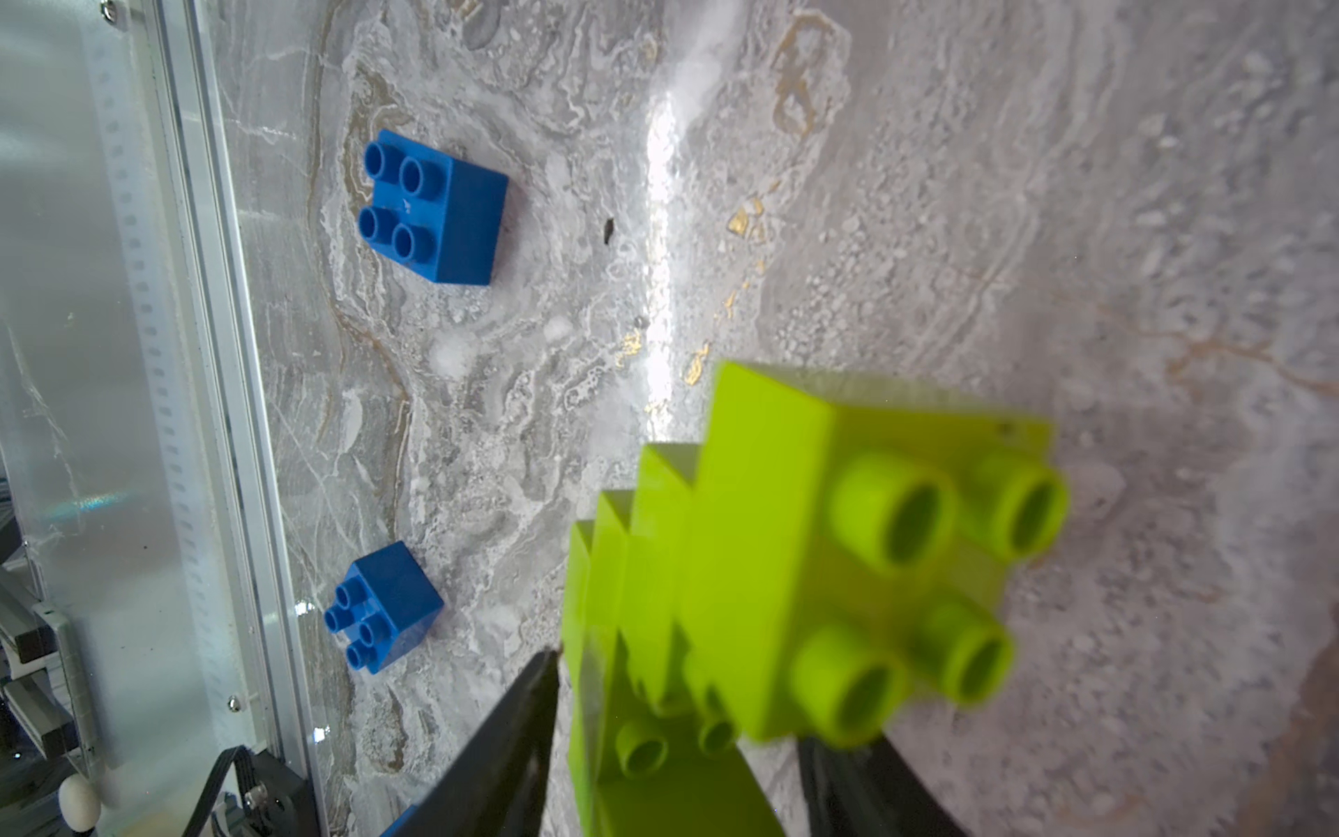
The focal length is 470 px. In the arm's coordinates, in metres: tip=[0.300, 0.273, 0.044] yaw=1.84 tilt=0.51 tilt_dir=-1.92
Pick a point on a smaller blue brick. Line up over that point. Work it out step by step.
Smaller blue brick: pixel (383, 612)
Going straight down, the gripper lands at: (727, 588)
Offset right in the image ≈ -0.126 m
Offset up in the image ≈ -0.033 m
Image right, in the arm's axes = (cos(yaw), sin(yaw)) = (cos(1.84), sin(1.84)) = (-0.266, 0.964)
Image up, in the arm's axes = (-sin(yaw), cos(yaw)) = (-0.964, -0.266)
Move = offset right · image right + offset up · image up = -0.126 · (-0.266, 0.964) + (-0.033) · (-0.964, -0.266) = (0.065, -0.113) m
Target = tip + move = (0.300, 0.273) + (0.065, -0.113) = (0.365, 0.160) m
Distance to move = √(0.065² + (-0.113)²) = 0.130 m
Already lined up (within 0.02 m)? 0.130 ≥ 0.02, so no
